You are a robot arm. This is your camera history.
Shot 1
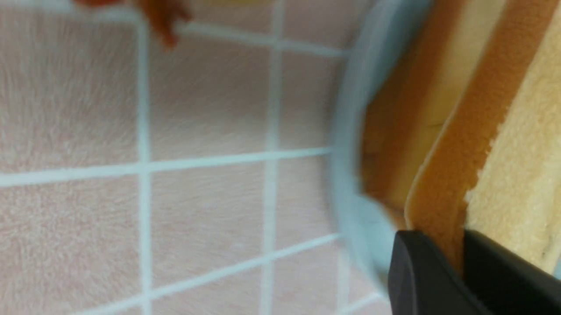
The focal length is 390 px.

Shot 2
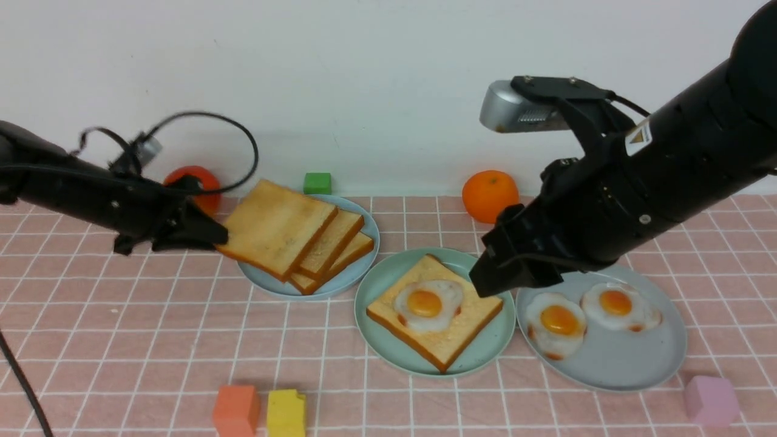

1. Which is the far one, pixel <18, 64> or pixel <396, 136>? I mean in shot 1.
pixel <396, 136>
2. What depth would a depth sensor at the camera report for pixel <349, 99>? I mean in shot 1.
~162 mm
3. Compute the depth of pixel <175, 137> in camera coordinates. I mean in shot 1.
~121 mm
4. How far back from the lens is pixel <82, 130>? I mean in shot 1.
~103 mm
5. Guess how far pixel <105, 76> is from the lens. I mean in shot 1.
~105 mm
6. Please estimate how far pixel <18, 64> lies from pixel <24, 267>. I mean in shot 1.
~49 mm
